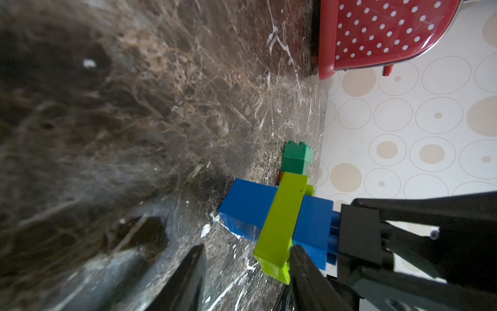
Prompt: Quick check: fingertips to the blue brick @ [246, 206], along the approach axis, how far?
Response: 0.037 m

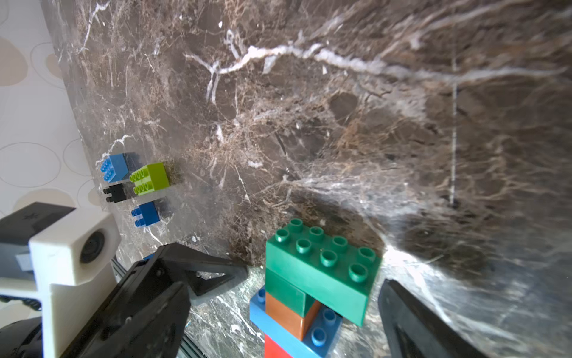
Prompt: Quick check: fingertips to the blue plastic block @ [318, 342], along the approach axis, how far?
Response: 0.007 m

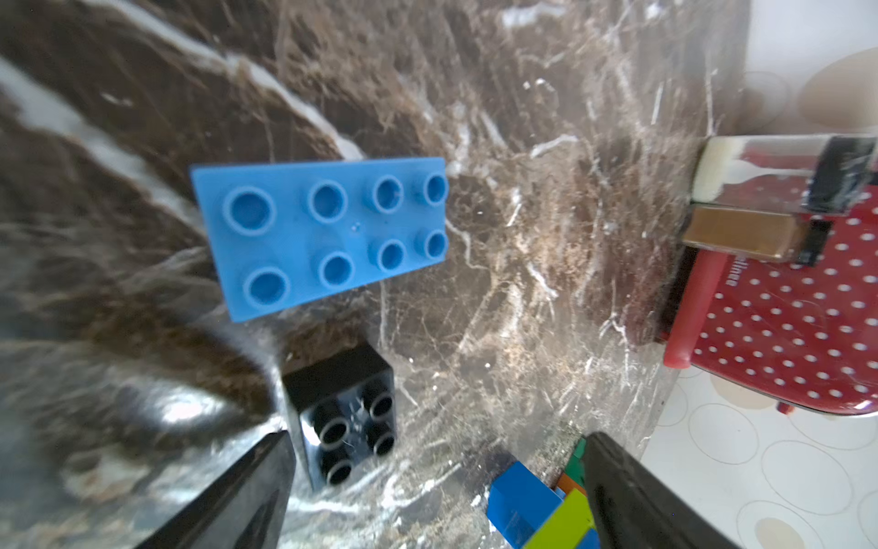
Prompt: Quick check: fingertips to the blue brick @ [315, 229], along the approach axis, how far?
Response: 0.010 m

